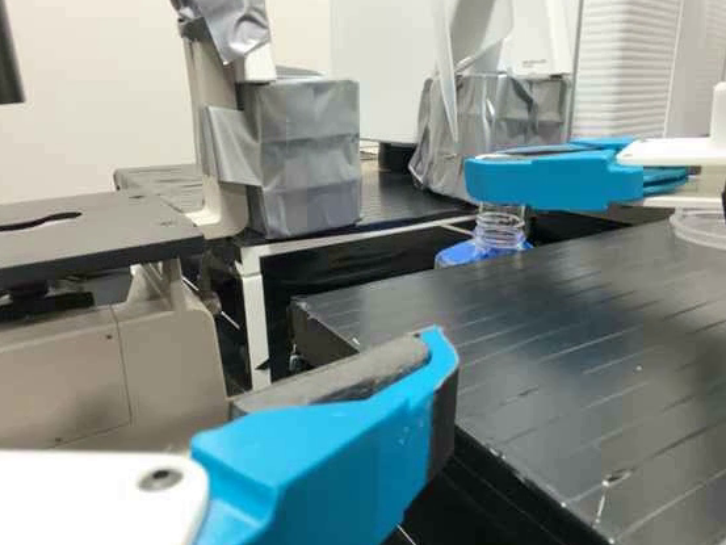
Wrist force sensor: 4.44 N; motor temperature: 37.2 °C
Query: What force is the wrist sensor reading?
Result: The wrist force sensor reads 4.44 N.
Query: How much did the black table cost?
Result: I can't tell what the table cost from a photo.
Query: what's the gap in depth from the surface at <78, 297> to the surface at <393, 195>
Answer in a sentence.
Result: Relative to the surface at <78, 297>, the surface at <393, 195> is further back by 19.0 cm.
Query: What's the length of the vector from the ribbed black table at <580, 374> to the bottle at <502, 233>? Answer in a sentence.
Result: The bottle at <502, 233> lies at a distance from the ribbed black table at <580, 374> of about 20.0 cm.
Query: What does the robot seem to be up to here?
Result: Possibly handling a bottle
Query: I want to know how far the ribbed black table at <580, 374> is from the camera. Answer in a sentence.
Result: From where the picture was taken, the ribbed black table at <580, 374> is about 22.8 cm away.
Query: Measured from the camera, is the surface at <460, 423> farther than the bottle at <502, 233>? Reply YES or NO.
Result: NO.
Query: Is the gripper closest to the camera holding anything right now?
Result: No, the nearest gripper doesn't appear to be holding anything.
